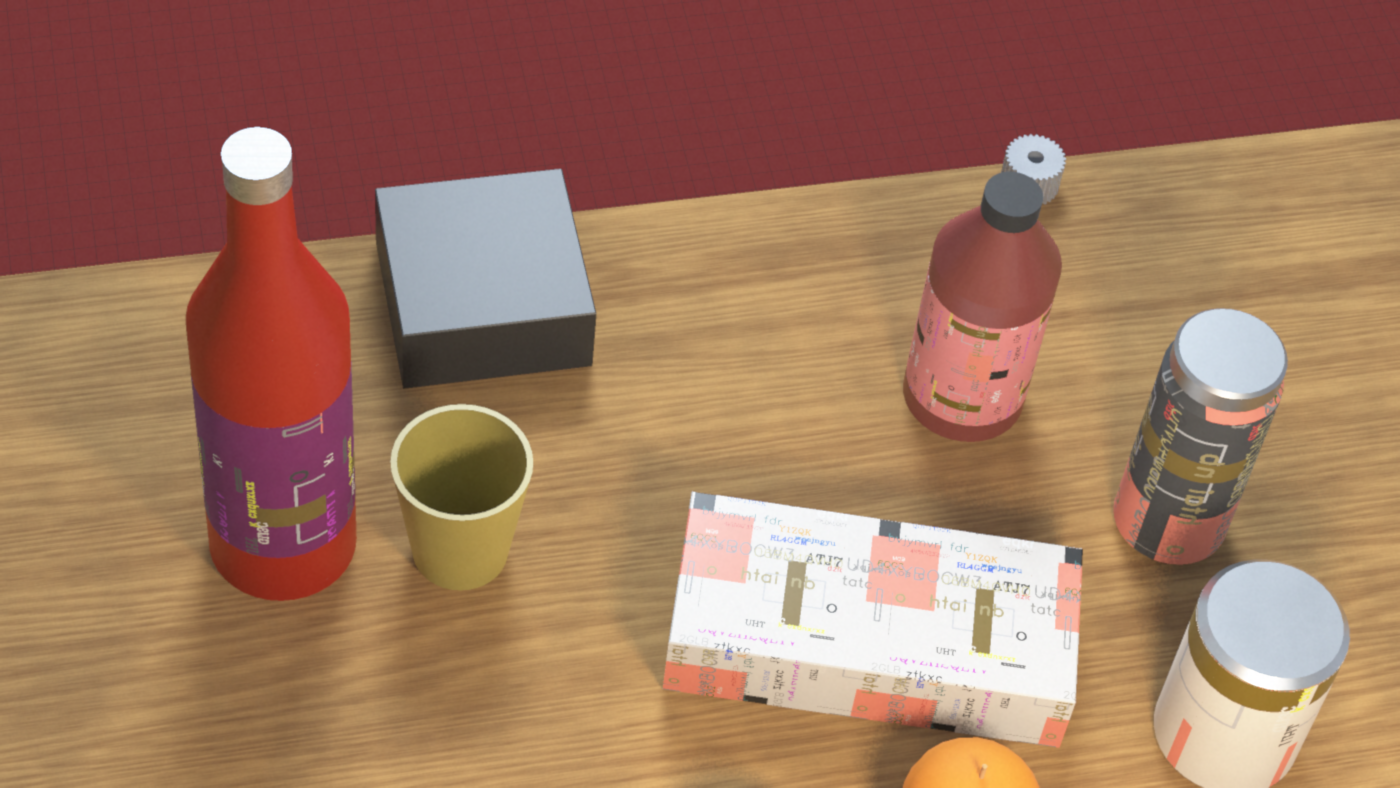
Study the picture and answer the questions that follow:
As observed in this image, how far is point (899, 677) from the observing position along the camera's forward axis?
140.9cm

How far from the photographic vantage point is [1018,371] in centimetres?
151.3

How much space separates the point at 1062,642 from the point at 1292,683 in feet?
0.415

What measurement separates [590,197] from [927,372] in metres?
1.254

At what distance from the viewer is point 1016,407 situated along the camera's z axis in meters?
1.547

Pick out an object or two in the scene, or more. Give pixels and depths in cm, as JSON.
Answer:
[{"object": "box", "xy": [876, 620], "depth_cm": 142.7}, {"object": "jar", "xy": [1200, 435], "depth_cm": 142.1}]

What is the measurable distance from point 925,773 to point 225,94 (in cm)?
160.5

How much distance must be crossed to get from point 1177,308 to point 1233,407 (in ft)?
0.746

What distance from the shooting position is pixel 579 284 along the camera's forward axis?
153.8 cm

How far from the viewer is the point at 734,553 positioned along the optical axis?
1444 millimetres

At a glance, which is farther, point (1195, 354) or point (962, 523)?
point (962, 523)

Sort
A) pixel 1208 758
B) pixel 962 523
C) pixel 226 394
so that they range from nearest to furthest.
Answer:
1. pixel 226 394
2. pixel 1208 758
3. pixel 962 523

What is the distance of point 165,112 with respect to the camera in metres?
2.770

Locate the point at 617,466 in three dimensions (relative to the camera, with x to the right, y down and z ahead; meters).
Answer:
(-0.044, 0.039, 1.526)

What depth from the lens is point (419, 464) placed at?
1.455 meters

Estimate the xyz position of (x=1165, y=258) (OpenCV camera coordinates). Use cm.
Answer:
(26.8, -7.8, 164.4)

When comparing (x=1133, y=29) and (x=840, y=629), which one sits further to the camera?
(x=1133, y=29)

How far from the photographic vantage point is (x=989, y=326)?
147.4cm
